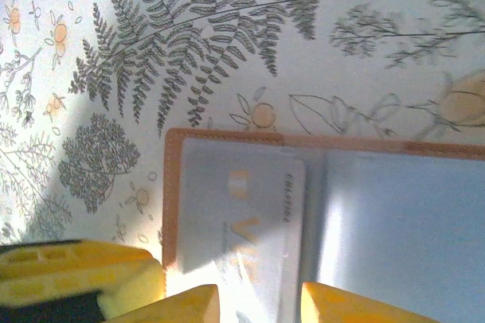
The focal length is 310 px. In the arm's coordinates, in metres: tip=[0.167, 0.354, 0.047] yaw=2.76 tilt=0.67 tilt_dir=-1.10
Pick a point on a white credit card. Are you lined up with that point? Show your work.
White credit card: pixel (241, 193)
Where the gripper would land if lowered vertically: (295, 276)
Gap right in the image ≈ -0.023 m
Gap up in the image ≈ 0.030 m
Image right, in the arm's axes = (cos(yaw), sin(yaw)) = (cos(2.76), sin(2.76)) = (-0.928, 0.372)
Image up, in the arm's axes = (-sin(yaw), cos(yaw)) = (-0.372, -0.928)
Move = gap right · image right + gap up · image up = -0.023 · (-0.928, 0.372) + 0.030 · (-0.372, -0.928) = (0.010, -0.036) m
New position = tip + move = (0.167, 0.354) + (0.010, -0.036) = (0.177, 0.318) m
Distance to move = √(0.010² + (-0.036)²) = 0.037 m
Lined up (within 0.02 m)? 0.037 ≥ 0.02, so no
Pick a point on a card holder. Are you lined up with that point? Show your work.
Card holder: pixel (386, 237)
Where the gripper would land if lowered vertically: (295, 276)
Gap right in the image ≈ 0.031 m
Gap up in the image ≈ 0.017 m
Image right, in the arm's axes = (cos(yaw), sin(yaw)) = (cos(2.76), sin(2.76)) = (-0.928, 0.372)
Image up, in the arm's axes = (-sin(yaw), cos(yaw)) = (-0.372, -0.928)
Move = gap right · image right + gap up · image up = 0.031 · (-0.928, 0.372) + 0.017 · (-0.372, -0.928) = (-0.035, -0.004) m
New position = tip + move = (0.167, 0.354) + (-0.035, -0.004) = (0.132, 0.350) m
Distance to move = √((-0.035)² + (-0.004)²) = 0.035 m
Lined up (within 0.02 m)? 0.035 ≥ 0.02, so no
